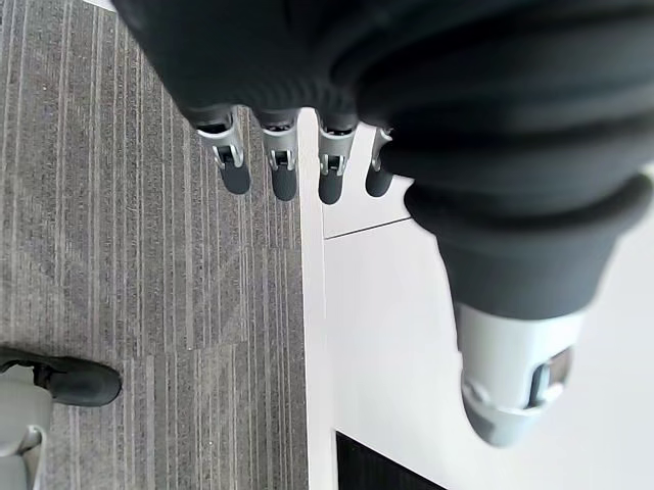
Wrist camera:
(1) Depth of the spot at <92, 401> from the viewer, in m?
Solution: around 0.480 meters
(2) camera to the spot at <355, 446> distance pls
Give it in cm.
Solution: around 59.9 centimeters
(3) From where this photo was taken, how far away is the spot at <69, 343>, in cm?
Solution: around 48.5 centimeters
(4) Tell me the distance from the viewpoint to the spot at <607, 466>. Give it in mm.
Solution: around 306 millimeters
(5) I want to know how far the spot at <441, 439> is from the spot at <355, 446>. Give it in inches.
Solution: around 8.1 inches
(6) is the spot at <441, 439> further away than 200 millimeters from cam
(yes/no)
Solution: yes
